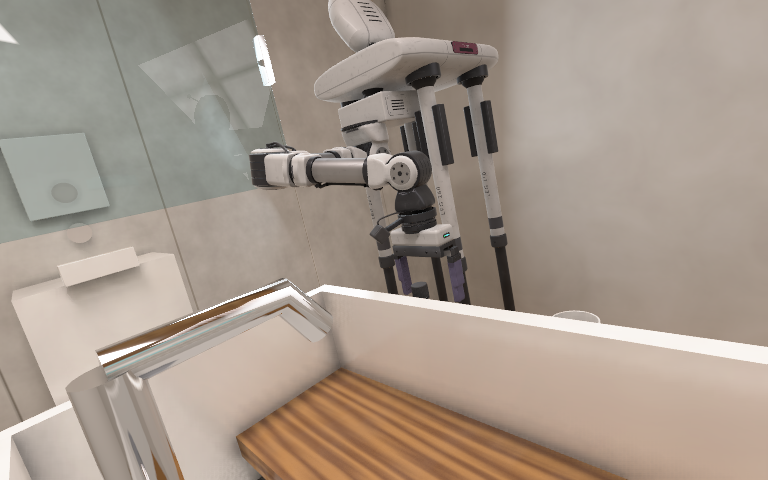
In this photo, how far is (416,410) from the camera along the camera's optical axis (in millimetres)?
537

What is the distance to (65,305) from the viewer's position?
42.01 inches

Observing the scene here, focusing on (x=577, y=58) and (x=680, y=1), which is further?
(x=577, y=58)

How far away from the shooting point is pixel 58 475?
42.8cm

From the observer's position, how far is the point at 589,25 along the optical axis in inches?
65.48

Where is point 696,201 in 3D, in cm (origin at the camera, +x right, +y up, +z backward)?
(129.5, 16.0, -157.9)

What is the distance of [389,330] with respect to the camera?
0.567m

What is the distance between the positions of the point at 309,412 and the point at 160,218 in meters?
1.258

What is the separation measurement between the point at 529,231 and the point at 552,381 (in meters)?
1.858

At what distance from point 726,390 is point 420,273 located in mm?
2307

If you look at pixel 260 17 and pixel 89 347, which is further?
pixel 260 17

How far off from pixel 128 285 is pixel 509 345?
118.8cm

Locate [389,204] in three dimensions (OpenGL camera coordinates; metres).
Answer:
(0.035, 0.223, -2.394)

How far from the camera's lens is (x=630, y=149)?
1688 mm

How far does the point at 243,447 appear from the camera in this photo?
21.72 inches

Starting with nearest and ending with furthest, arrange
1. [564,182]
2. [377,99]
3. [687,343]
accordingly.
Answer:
[687,343] < [377,99] < [564,182]

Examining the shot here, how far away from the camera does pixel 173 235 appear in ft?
5.073

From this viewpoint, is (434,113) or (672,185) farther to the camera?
(672,185)

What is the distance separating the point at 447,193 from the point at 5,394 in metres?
1.528

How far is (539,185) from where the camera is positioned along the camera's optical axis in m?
2.018

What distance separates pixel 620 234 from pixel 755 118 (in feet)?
2.090

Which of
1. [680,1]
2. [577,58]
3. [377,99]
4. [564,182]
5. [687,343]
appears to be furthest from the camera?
[564,182]

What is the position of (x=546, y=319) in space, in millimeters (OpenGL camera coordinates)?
(171, -84, -402)
